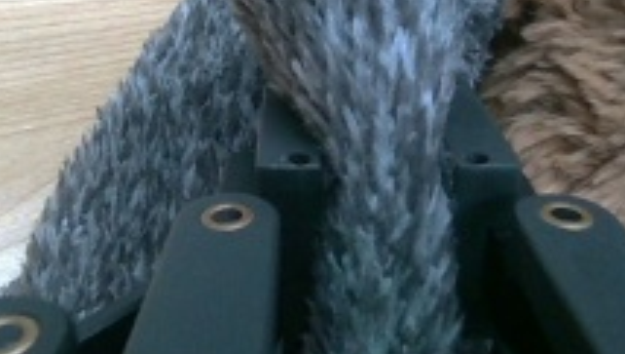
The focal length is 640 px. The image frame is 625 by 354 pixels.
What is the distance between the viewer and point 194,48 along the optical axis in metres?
0.123

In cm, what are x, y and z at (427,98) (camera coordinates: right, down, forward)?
(1.6, -1.1, 8.7)

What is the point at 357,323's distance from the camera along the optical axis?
0.080m

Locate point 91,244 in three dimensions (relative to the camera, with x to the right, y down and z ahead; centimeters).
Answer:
(-3.7, 1.1, 10.7)

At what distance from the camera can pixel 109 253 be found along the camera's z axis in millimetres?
107

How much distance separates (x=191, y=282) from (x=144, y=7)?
0.131 meters

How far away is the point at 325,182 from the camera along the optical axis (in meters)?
0.086

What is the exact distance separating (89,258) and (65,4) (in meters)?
0.092

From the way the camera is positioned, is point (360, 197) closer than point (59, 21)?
Yes

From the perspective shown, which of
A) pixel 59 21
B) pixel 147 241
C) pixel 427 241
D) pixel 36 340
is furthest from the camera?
pixel 59 21

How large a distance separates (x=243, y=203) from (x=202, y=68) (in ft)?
0.155

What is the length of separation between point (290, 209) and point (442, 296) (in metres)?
0.022

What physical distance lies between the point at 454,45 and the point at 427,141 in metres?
0.017

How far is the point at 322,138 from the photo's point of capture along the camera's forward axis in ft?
0.290

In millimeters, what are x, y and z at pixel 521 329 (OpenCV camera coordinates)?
(25, 18, 75)

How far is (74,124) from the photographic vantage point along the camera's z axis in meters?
0.152

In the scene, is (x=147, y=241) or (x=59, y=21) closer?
(x=147, y=241)

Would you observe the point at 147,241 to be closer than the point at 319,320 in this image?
No

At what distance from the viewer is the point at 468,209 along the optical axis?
0.275 ft

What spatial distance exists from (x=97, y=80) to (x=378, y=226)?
0.345 feet

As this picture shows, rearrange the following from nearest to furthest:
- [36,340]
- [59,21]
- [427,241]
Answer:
1. [36,340]
2. [427,241]
3. [59,21]

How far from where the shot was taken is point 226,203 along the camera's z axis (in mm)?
80

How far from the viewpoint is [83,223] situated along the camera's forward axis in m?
0.109
